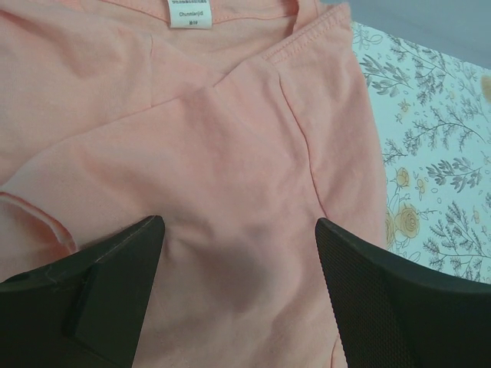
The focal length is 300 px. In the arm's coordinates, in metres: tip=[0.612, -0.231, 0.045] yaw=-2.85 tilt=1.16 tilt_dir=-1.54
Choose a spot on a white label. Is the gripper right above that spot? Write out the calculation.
White label: pixel (188, 13)
Where the gripper would land: (225, 224)
Offset right in the picture: about -0.026 m
Offset up in the picture: about 0.122 m
Picture right, in the arm's axes = (cos(yaw), sin(yaw)) = (cos(-2.85), sin(-2.85)) = (-0.958, -0.287)
Picture up, in the arm's axes = (-sin(yaw), cos(yaw)) = (0.287, -0.958)
Move = offset right * picture right + offset up * picture up = -0.026 * (-0.958, -0.287) + 0.122 * (0.287, -0.958) = (0.060, -0.109) m
New position = tip + move = (0.612, -0.231) + (0.060, -0.109) = (0.672, -0.340) m
Length of the move = sqrt(0.060^2 + (-0.109)^2) = 0.124 m
Lined up (within 0.02 m)? 0.124 >= 0.02, so no
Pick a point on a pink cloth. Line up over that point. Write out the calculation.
Pink cloth: pixel (232, 130)
Where the gripper would land: (225, 224)
Offset right in the picture: about 0.001 m
Offset up in the picture: about 0.052 m
Picture right, in the arm's axes = (cos(yaw), sin(yaw)) = (cos(-2.85), sin(-2.85)) = (-0.958, -0.287)
Picture up, in the arm's axes = (-sin(yaw), cos(yaw)) = (0.287, -0.958)
Move = offset right * picture right + offset up * picture up = 0.001 * (-0.958, -0.287) + 0.052 * (0.287, -0.958) = (0.014, -0.050) m
New position = tip + move = (0.612, -0.231) + (0.014, -0.050) = (0.626, -0.281) m
Length of the move = sqrt(0.014^2 + (-0.050)^2) = 0.052 m
Lined up already (within 0.02 m)? 0.052 >= 0.02, so no
